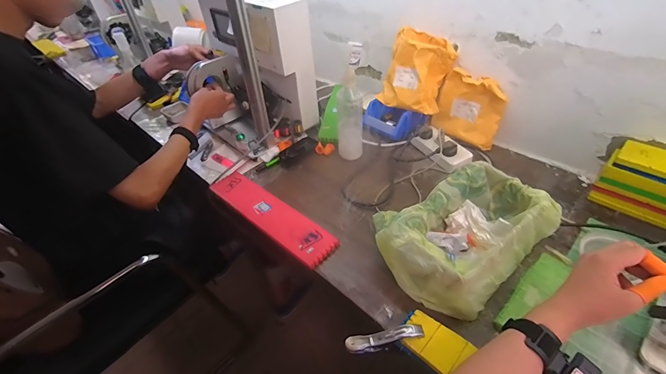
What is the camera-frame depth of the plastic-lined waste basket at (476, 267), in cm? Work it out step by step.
Edges: (518, 178), (410, 297)
True size across the view ≈ 28.3 cm
Size in pixels = √((518 - 410)² + (297 - 178)²) = 161 px
Focal length ≈ 330 px
Distance = focal length × true size / size in pixels = 330 × 28.3 / 161 = 58.0 cm
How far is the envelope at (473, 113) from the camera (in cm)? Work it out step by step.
Edges: (487, 77), (463, 142)
True size across the view ≈ 17.4 cm
Size in pixels = √((487 - 463)² + (142 - 77)²) = 69 px
Distance = focal length × true size / size in pixels = 330 × 17.4 / 69 = 83.2 cm
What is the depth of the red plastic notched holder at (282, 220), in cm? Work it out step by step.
Edges: (225, 177), (327, 256)
True size across the view ≈ 28.2 cm
Size in pixels = √((327 - 225)² + (256 - 177)²) = 129 px
Distance = focal length × true size / size in pixels = 330 × 28.2 / 129 = 72.1 cm
